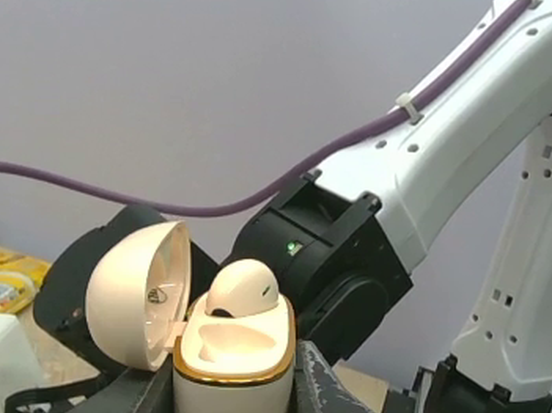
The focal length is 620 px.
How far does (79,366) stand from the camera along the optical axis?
61.6cm

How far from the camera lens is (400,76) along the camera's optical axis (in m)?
0.738

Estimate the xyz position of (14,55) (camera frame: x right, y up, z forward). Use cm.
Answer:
(-37.5, 21.5, 89.2)

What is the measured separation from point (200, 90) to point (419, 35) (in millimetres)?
282

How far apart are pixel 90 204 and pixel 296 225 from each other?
25.22 inches

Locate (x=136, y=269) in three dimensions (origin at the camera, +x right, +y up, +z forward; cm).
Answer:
(-2.5, -1.2, 11.1)

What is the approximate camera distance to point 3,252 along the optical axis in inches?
31.25

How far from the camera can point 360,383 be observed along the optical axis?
2.378 ft

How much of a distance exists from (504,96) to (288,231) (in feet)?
0.433

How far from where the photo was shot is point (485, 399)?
434 mm

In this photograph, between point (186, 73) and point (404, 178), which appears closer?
point (404, 178)

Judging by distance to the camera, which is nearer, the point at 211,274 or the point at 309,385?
the point at 309,385

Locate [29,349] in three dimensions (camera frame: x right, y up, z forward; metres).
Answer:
(-0.128, -0.074, 0.311)

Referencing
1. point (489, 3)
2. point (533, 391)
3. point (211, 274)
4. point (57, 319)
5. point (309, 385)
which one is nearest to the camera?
point (309, 385)

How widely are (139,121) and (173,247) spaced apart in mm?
743

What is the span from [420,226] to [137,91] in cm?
61.1

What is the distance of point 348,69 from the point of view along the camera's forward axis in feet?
2.478

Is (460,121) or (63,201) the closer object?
(460,121)

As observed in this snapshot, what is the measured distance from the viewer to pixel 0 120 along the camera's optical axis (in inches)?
36.02

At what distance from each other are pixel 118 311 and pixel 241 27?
2.369ft

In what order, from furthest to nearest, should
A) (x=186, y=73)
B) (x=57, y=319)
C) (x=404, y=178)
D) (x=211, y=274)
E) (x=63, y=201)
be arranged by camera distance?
1. (x=63, y=201)
2. (x=186, y=73)
3. (x=404, y=178)
4. (x=211, y=274)
5. (x=57, y=319)

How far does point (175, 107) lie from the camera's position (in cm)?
82.7

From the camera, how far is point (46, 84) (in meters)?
0.882
